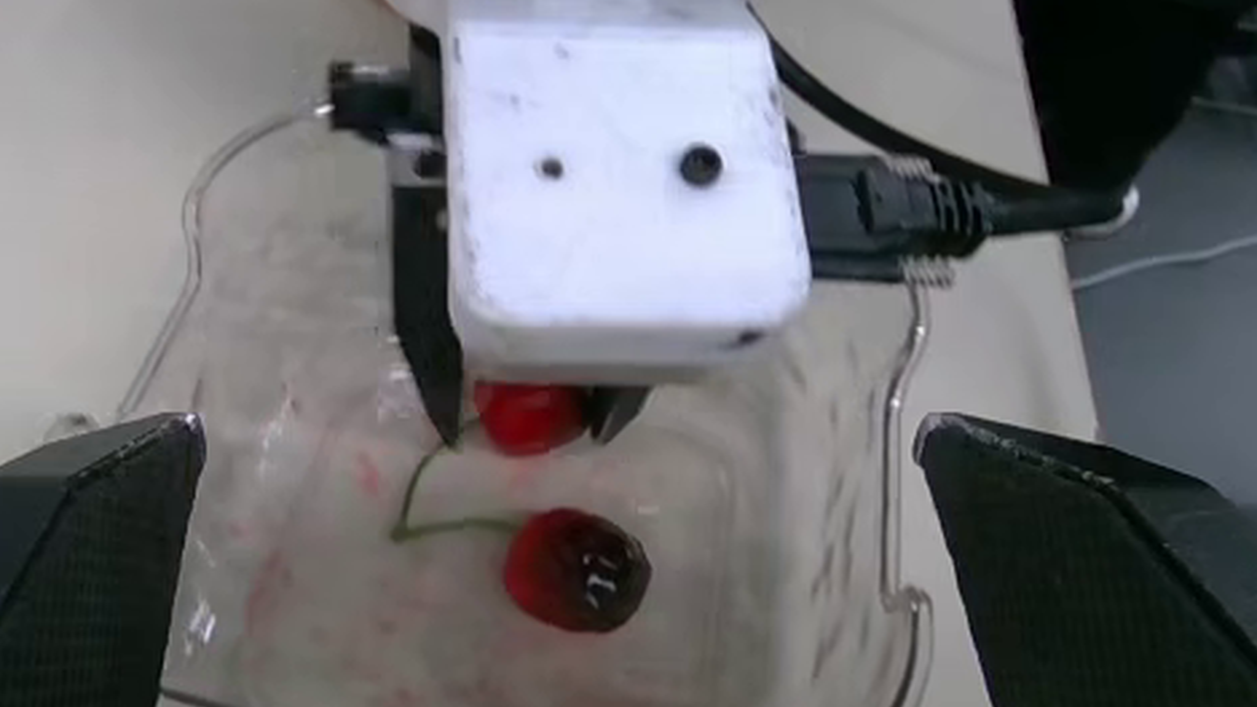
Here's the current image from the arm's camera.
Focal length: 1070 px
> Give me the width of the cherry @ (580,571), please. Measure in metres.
I'd say 0.032 meters.
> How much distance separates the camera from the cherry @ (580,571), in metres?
About 0.235 meters.
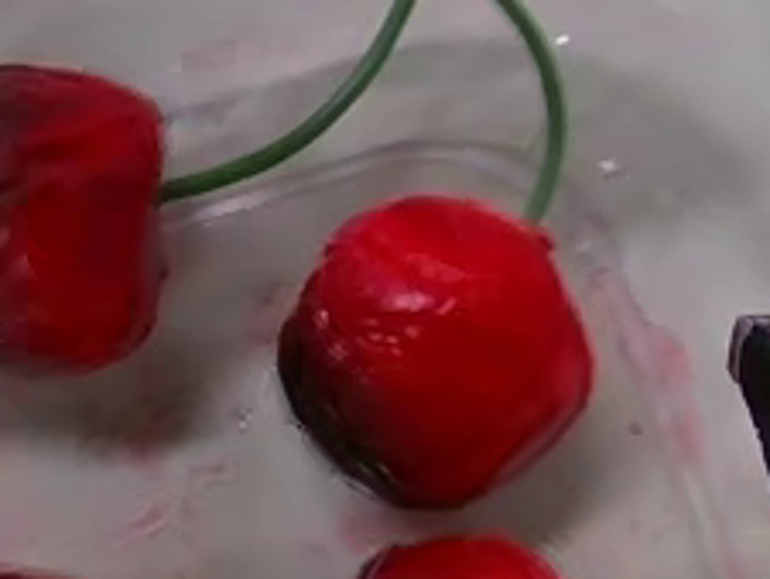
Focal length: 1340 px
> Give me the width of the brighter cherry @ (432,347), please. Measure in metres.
I'd say 0.030 meters.
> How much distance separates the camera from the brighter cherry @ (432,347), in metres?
About 0.128 meters.
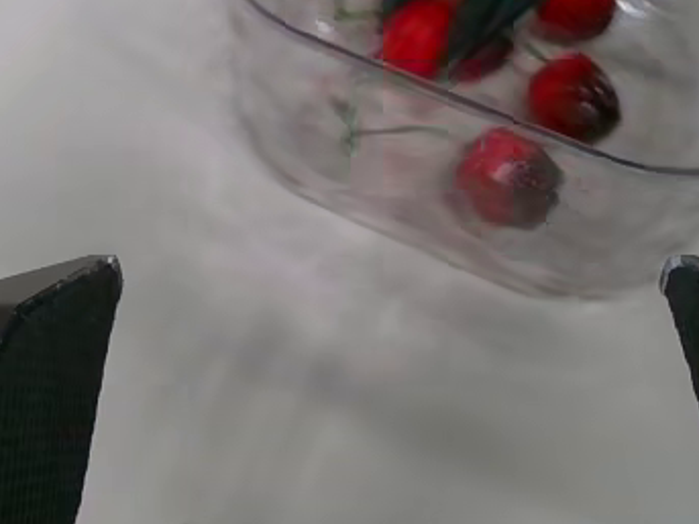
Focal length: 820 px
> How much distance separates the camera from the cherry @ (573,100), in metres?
About 0.249 meters.
